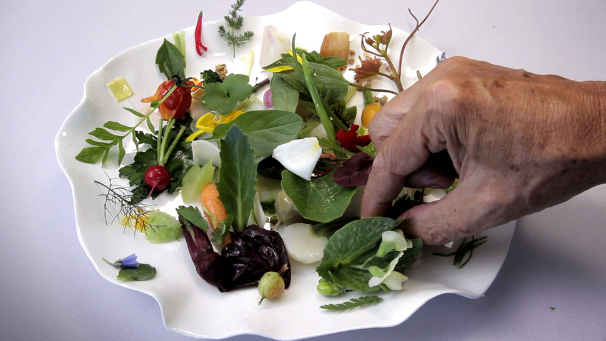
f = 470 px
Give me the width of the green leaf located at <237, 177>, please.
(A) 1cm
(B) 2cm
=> B
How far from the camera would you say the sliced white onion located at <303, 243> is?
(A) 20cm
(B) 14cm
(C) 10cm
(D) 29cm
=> D
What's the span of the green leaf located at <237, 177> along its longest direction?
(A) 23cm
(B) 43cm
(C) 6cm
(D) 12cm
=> C
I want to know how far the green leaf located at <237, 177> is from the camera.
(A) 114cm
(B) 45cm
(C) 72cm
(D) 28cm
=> D
